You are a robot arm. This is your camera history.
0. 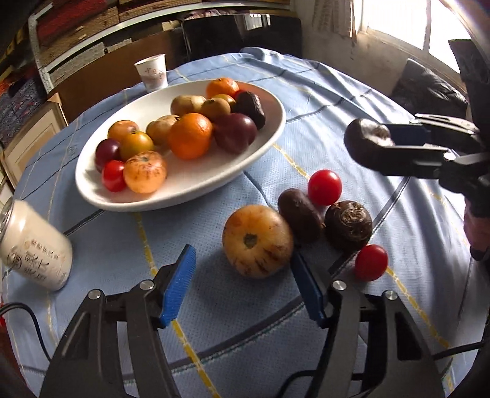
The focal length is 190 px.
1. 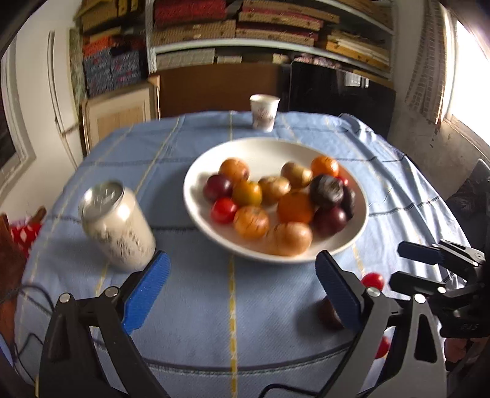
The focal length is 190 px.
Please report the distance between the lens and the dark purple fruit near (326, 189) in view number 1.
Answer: 19.1 cm
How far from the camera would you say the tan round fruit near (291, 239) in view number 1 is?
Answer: 16.7 cm
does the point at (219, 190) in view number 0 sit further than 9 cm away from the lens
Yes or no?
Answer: Yes
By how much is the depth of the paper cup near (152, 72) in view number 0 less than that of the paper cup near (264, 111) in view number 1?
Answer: 10.9 cm
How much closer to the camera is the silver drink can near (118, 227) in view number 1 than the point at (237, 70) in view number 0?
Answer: 24.7 cm
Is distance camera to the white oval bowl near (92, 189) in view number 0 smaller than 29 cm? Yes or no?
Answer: Yes
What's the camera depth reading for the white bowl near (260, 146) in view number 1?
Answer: 34.0 cm
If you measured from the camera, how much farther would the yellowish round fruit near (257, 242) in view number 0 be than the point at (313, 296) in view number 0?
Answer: 3.3 cm
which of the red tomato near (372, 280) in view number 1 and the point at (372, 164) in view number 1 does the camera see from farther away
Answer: The point at (372, 164) in view number 1
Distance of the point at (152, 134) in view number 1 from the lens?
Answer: 44.8 cm
